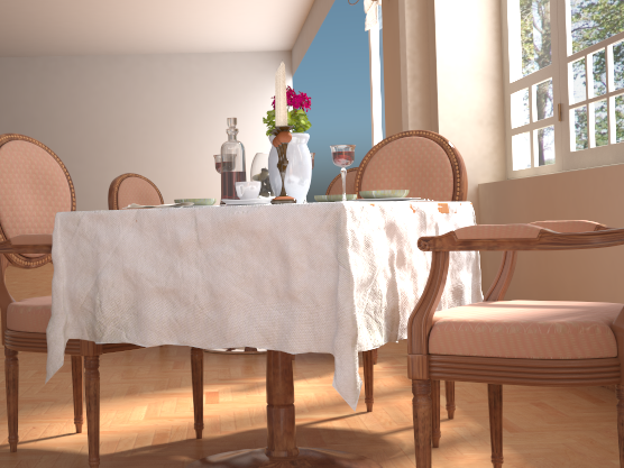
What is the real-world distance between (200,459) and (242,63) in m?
17.6

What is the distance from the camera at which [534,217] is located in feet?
14.6

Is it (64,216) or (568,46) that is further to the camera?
(568,46)

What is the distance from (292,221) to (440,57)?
3.47 metres

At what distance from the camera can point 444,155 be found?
3.25m

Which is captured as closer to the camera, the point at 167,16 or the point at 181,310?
the point at 181,310

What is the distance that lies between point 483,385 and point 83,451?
164cm

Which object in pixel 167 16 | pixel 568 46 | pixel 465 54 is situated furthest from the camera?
pixel 167 16

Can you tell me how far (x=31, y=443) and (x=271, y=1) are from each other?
13.1 metres

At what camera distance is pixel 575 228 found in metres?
2.41

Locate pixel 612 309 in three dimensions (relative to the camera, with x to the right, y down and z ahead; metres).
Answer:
(0.65, 0.16, 2.22)

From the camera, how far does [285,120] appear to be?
2.21m

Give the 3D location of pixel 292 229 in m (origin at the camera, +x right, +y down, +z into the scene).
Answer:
(-0.04, -0.01, 2.05)

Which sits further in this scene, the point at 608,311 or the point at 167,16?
the point at 167,16

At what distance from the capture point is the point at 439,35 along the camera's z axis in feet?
17.5

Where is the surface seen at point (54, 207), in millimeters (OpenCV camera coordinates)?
(-790, -82, 3004)

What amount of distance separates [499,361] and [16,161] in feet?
5.24

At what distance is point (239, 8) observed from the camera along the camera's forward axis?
51.4 feet

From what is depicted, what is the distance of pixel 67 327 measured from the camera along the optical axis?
2.36 metres

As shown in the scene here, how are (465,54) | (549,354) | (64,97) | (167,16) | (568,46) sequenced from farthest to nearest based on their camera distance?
(64,97) > (167,16) > (465,54) > (568,46) > (549,354)

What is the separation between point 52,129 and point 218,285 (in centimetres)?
1809

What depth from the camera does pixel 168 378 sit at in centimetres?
409

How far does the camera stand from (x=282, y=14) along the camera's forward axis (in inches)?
640
